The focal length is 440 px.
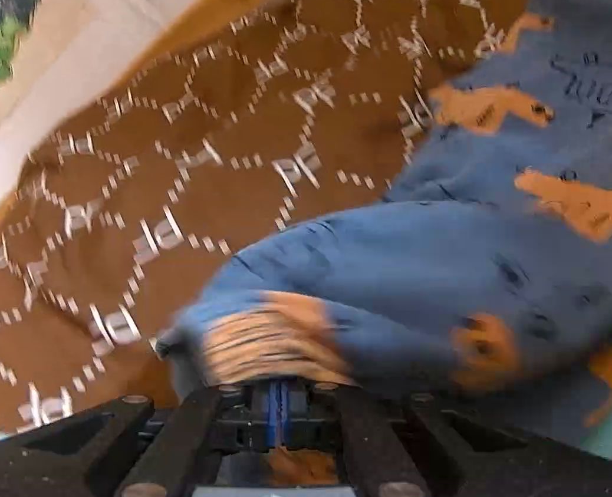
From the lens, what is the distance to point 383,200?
259mm

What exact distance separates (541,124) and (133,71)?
435 millimetres

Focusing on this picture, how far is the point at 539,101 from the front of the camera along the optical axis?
0.24 meters

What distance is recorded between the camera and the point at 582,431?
132 mm

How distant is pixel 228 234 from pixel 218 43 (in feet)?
0.85

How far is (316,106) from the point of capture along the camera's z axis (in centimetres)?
30.8

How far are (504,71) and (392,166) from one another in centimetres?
10.6

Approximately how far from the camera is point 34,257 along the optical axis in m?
0.26

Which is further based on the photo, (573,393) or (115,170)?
(115,170)

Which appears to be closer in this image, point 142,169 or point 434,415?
point 434,415

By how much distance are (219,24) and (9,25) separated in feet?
0.96

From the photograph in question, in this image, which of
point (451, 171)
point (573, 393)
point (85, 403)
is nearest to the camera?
point (573, 393)

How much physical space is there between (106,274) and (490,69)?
0.29 m

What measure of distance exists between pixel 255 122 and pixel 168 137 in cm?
7.6

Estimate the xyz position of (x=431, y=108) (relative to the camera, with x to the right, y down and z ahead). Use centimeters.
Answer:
(9.0, -9.9, 29.1)

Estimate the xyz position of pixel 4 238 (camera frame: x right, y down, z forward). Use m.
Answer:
(-0.239, -0.009, 0.287)

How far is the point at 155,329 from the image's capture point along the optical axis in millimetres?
219

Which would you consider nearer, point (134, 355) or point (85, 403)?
point (85, 403)

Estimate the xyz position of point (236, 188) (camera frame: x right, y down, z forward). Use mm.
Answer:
(-44, -38, 274)

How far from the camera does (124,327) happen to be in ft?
0.71

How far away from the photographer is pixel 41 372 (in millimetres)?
191

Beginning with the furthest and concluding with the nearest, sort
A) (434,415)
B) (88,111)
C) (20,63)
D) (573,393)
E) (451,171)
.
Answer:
(20,63) → (88,111) → (451,171) → (573,393) → (434,415)

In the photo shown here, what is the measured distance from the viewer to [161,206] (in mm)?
269
